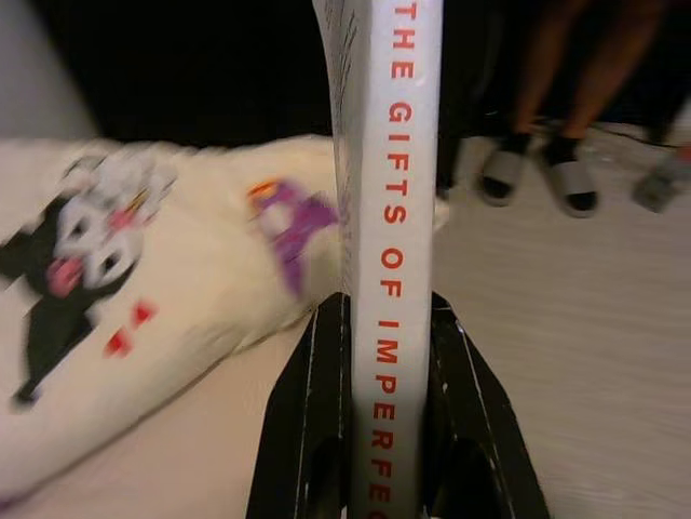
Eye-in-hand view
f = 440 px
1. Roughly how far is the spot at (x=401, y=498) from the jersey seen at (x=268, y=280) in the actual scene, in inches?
No jersey in view
2. Is there an upright book in view?
Yes
3. Does the spot at (x=416, y=98) lie farther from the camera than the spot at (x=189, y=172)?
No
